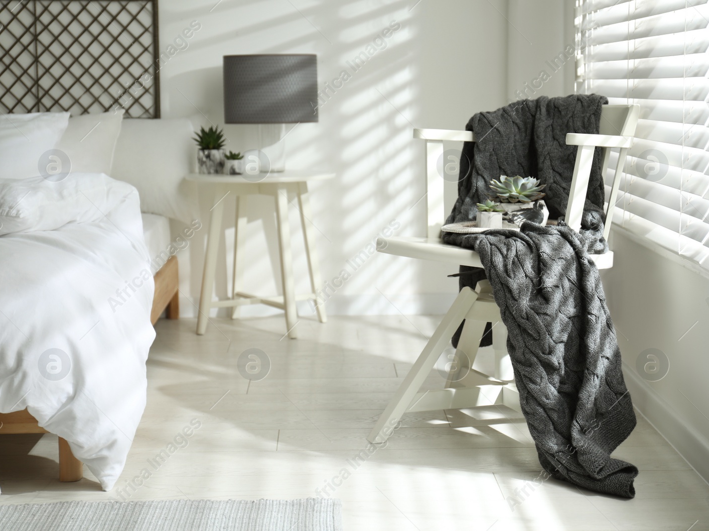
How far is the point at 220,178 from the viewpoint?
111 inches

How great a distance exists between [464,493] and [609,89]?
57.4 inches

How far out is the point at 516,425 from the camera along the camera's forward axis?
2.02 metres

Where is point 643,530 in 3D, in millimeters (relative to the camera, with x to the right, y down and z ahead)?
(605, 555, 1461)

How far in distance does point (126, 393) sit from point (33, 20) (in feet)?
7.07

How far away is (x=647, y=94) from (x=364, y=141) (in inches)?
55.6

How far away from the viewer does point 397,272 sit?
10.8ft

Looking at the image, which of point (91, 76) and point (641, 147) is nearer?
point (641, 147)

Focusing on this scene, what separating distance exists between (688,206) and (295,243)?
6.07 ft

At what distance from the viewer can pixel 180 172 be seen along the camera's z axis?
299cm

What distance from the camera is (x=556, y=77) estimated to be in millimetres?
2907

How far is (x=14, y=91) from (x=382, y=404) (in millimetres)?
2214

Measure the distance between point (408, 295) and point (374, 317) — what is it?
0.63 ft

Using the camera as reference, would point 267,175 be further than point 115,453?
Yes

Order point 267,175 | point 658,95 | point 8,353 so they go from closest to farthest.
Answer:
point 8,353, point 658,95, point 267,175

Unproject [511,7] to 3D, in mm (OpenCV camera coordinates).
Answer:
(687, -1130, 3059)

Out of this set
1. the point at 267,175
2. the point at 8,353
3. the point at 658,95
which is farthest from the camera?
the point at 267,175

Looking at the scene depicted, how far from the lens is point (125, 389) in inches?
65.4

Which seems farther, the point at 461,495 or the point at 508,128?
the point at 508,128

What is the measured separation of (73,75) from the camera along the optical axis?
3116 millimetres

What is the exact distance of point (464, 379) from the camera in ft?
7.02

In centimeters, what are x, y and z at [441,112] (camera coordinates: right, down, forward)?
(39, -70, 318)

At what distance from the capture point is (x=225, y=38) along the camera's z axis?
311 centimetres
